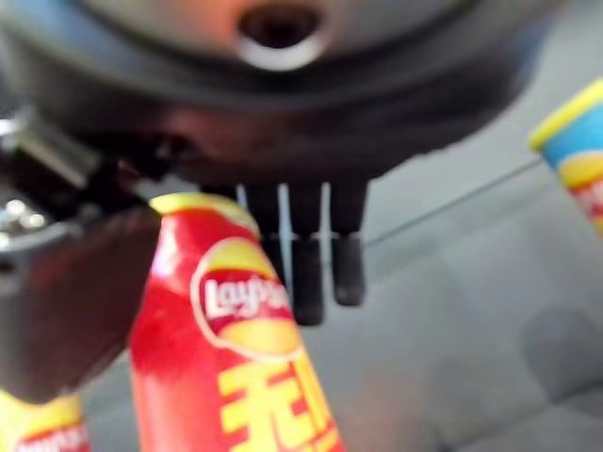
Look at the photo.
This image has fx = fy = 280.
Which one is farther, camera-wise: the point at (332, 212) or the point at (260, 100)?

The point at (332, 212).

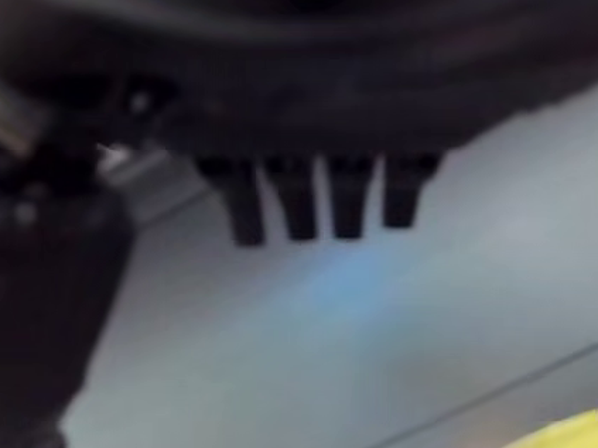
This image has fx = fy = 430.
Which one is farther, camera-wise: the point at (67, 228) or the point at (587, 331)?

The point at (587, 331).

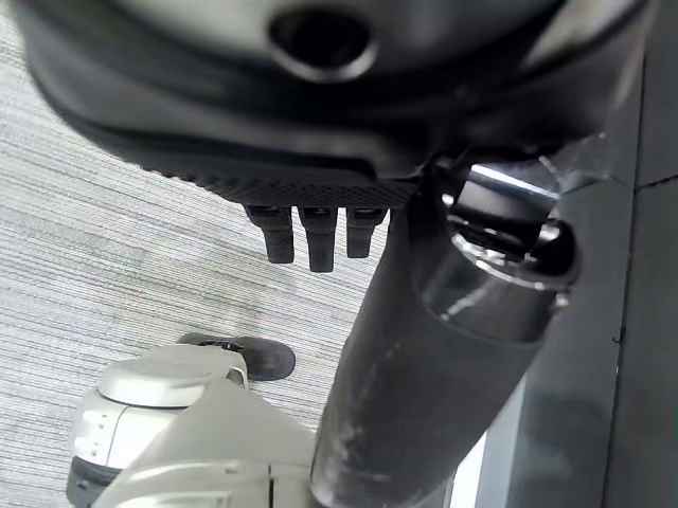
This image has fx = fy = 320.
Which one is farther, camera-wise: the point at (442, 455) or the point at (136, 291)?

The point at (136, 291).

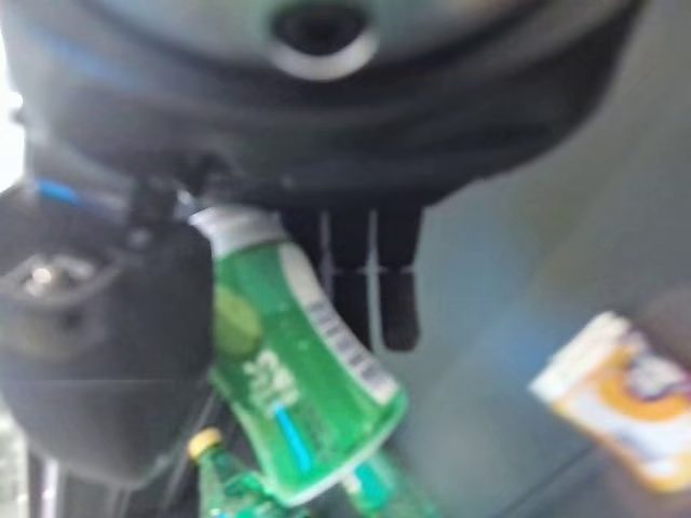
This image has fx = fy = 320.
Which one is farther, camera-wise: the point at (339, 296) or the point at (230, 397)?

The point at (339, 296).

